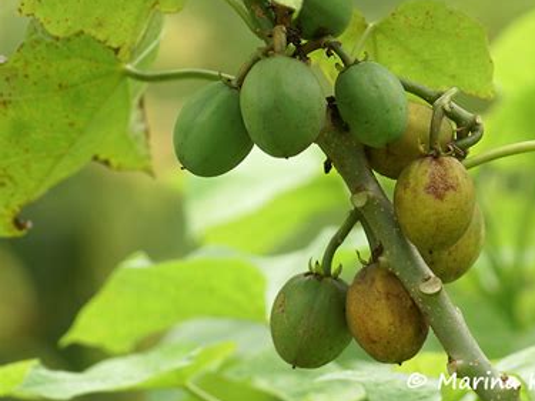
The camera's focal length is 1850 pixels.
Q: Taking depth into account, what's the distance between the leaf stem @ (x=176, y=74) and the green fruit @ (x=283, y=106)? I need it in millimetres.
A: My estimate is 79 millimetres.
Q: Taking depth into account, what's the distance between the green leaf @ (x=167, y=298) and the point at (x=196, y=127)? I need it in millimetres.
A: My estimate is 232 millimetres.
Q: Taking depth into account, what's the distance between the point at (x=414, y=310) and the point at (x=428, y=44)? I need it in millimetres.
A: My estimate is 88 millimetres.
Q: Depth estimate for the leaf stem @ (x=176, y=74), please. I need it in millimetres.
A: Maybe 563 millimetres.
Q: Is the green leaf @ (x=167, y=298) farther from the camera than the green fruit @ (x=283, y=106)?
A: Yes
